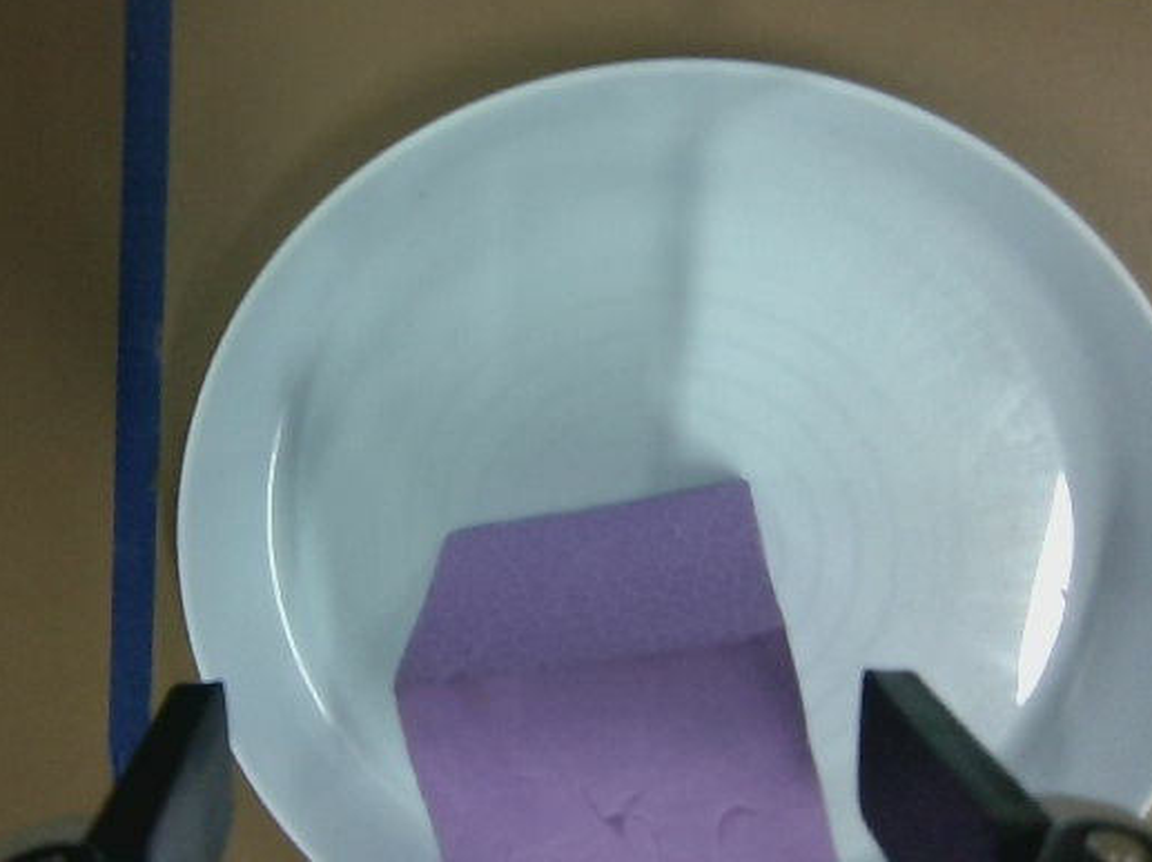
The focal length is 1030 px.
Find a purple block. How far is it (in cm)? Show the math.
Location: (611, 687)
Edge pixels: (406, 739), (794, 668)
Size in pixels = √((794 - 406)² + (739 - 668)²) = 394 px
Actual size ≈ 5.9 cm
Distance from the camera = focal length × actual size / size in pixels = 1030 × 5.9 / 394 = 15.4 cm
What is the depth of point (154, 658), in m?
0.23
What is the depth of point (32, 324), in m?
0.22
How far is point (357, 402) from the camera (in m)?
0.21
